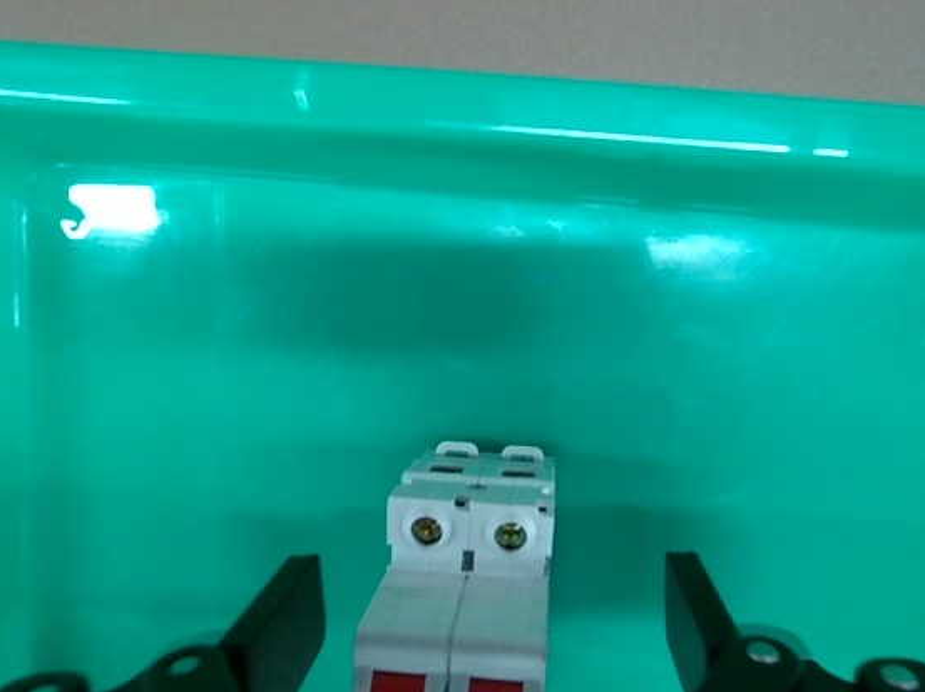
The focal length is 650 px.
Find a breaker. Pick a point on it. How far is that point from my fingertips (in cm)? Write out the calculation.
Where the fingertips would meet: at (493, 570), depth ≈ 16.4 cm
Breaker: at (467, 602), depth ≈ 12.9 cm
Ahead = object depth - fingertip depth = 12.9 - 16.4 = -3.5 cm
Right of the fingertips ≈ -0.3 cm
Down from the fingertips ≈ -0.6 cm
Total distance = √(ahead² + right² + down²) = √((-3.5)² + (-0.3)² + (-0.6)²) = 3.6 cm
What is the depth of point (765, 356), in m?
0.171
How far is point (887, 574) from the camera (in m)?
0.178
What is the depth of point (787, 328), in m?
0.170
